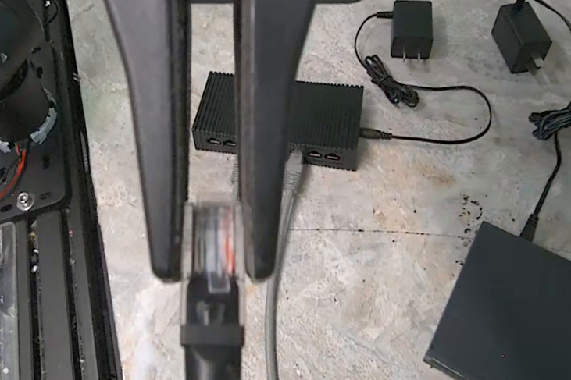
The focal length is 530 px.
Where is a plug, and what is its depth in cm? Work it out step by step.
Pixel: (519, 34)
Endpoints: (503, 5), (537, 68)
Size in the image = √((537 - 503)² + (68 - 5)²) = 72 px
True size ≈ 6.0 cm
Distance from the camera = focal length · true size / size in the image = 530 · 6.0 / 72 = 44.2 cm
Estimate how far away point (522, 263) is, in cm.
35.3
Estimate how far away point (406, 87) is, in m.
0.456
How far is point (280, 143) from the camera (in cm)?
9.0
